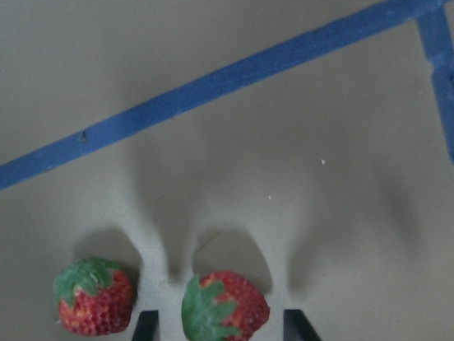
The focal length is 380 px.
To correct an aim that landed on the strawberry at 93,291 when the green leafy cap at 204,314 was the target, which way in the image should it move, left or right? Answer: right
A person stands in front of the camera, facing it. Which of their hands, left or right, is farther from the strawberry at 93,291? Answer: left
